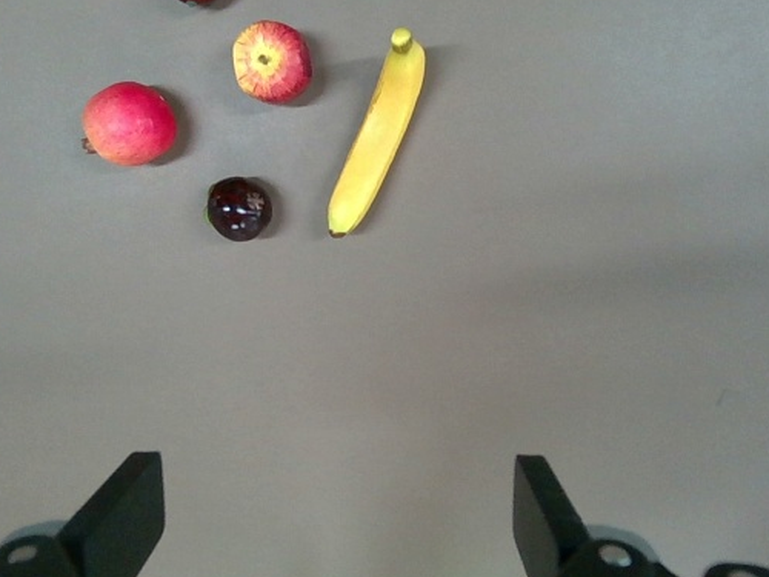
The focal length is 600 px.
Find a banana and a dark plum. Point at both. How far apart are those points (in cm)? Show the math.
Banana: pixel (403, 73), depth ≈ 51.1 cm
Dark plum: pixel (239, 203), depth ≈ 54.7 cm
Difference in the image plane ≈ 18.5 cm
Depth difference = 54.7 − 51.1 = 3.6 cm
Total distance = √(difference in the image plane² + depth difference²) = √(18.5² + 3.6²) = 18.8 cm
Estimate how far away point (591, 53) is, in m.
0.55
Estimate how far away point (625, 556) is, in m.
0.10
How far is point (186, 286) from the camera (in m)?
0.62
